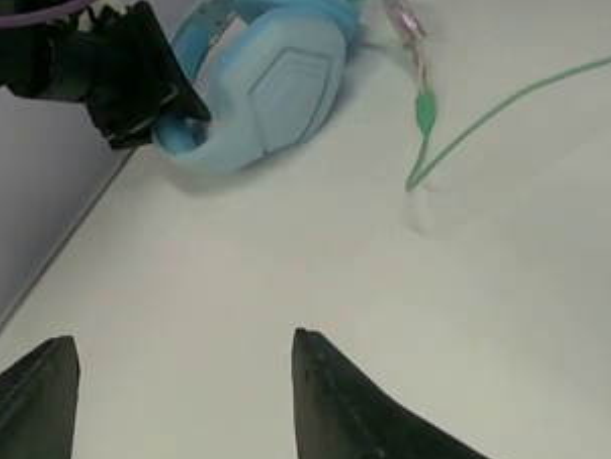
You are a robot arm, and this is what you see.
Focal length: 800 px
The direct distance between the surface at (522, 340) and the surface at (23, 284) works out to 20.8 inches.
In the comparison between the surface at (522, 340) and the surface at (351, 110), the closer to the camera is the surface at (522, 340).
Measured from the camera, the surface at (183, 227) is 26.8 inches away.
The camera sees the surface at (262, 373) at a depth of 21.7 inches.
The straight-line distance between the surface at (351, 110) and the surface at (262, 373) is 8.8 inches.
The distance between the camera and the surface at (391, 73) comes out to 25.2 inches.
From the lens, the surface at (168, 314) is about 24.9 inches away.
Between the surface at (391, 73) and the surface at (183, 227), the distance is 8.4 inches.
